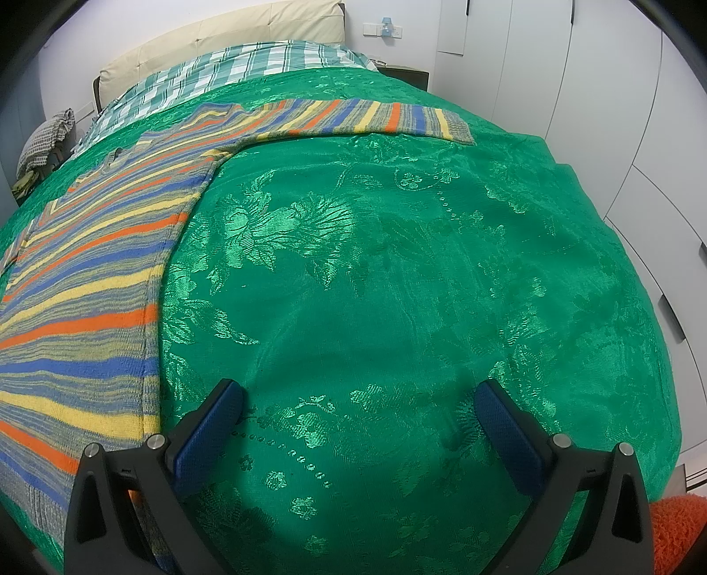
**Question:** In terms of distance to the camera, which is greater: the bedspread located at x=420, y=266 or point x=324, y=162?
**Answer:** Point x=324, y=162

**Question:** Estimate the distance between the camera and point x=500, y=355. Answer in centimeters. A rough figure will do.
**Answer:** 11 cm

**Question:** depth of point x=350, y=176
Answer in centimeters. A rough figure will do.
**Answer:** 18 cm

**Question:** Which lies at a shorter distance from the camera: point x=283, y=222 or point x=417, y=139?
**Answer:** Point x=283, y=222

**Question:** I'd like the distance from the camera to point x=292, y=465. Answer in centimeters. A rough figure will do.
**Answer:** 8 cm

**Question:** Are the camera and point x=347, y=476 more than 6 cm apart?
**Answer:** Yes

**Question:** Give me the direct distance from the bedspread located at x=420, y=266 to point x=292, y=465. Answer in centimeters. A rough figure will do.
**Answer:** 11 cm

